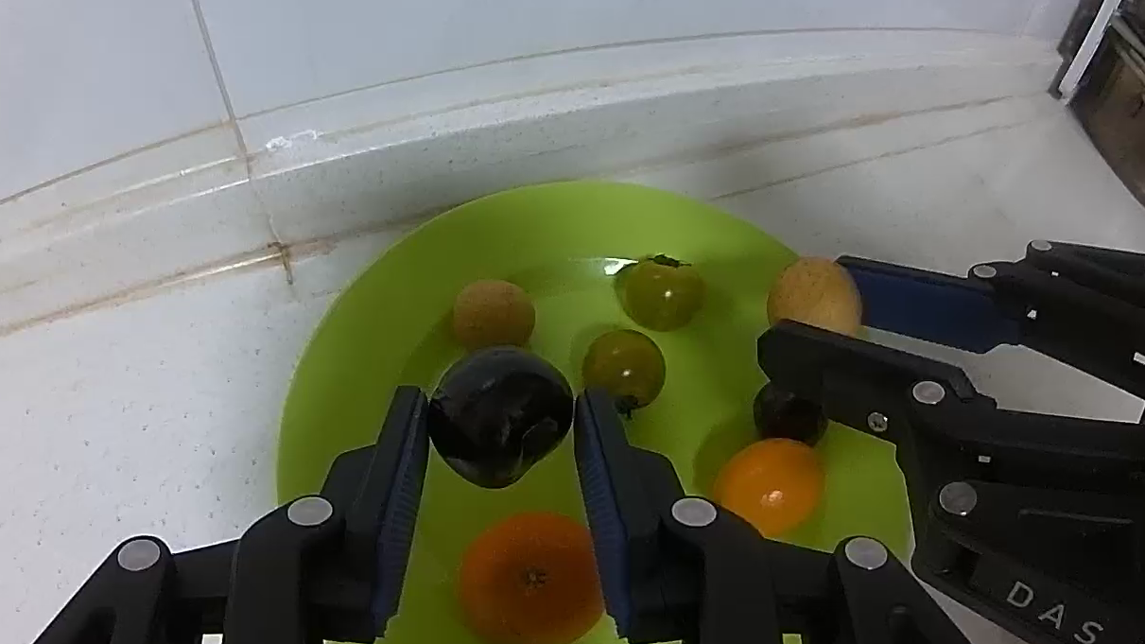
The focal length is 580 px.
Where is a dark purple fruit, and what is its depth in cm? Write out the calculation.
Position in the image: (501, 416)
Edges: (443, 460), (550, 365)
Size in the image = √((550 - 443)² + (460 - 365)²) = 143 px
Actual size ≈ 2.9 cm
Distance = focal length · actual size / size in the image = 580 · 2.9 / 143 = 11.8 cm
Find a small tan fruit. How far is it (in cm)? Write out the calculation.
Position in the image: (494, 312)
Edges: (451, 317), (535, 310)
Size in the image = √((535 - 451)² + (317 - 310)²) = 84 px
Actual size ≈ 2.9 cm
Distance = focal length · actual size / size in the image = 580 · 2.9 / 84 = 20.0 cm
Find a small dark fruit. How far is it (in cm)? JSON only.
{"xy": [789, 414], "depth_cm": 16.7}
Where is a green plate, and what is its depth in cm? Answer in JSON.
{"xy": [338, 419], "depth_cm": 17.7}
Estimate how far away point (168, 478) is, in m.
0.176
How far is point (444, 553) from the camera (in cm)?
16.1
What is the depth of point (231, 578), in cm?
6.1
